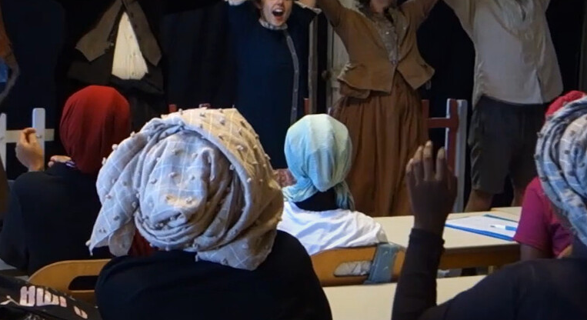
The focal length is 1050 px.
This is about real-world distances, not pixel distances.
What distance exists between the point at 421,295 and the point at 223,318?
34cm

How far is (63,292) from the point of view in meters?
2.02

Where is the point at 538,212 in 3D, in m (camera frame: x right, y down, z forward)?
(0.58, 0.12, 2.53)

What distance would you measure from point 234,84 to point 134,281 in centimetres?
416

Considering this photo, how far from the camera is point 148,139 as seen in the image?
69.4 inches

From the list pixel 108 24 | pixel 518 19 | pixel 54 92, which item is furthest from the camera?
pixel 54 92

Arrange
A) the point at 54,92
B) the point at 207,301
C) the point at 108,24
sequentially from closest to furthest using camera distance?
the point at 207,301
the point at 108,24
the point at 54,92

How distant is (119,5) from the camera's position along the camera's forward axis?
13.0 ft

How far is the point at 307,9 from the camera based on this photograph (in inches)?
172

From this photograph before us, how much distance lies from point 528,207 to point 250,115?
2004 millimetres

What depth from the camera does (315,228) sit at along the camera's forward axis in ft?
8.75

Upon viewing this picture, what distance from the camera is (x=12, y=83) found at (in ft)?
11.8

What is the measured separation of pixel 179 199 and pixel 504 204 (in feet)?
16.2

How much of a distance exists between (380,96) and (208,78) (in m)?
1.58

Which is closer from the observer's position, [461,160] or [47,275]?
[47,275]

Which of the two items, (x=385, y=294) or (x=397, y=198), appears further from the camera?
(x=397, y=198)

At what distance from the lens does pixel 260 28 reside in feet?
14.1

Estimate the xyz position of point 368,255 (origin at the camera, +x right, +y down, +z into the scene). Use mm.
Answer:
(175, 223, 2488)

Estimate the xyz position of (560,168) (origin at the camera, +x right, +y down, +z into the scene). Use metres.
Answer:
(0.46, 0.01, 1.83)

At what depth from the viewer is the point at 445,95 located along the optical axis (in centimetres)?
631

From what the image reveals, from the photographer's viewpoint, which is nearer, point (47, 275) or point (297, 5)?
point (47, 275)

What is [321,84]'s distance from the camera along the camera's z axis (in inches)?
245

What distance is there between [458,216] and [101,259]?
4.41ft
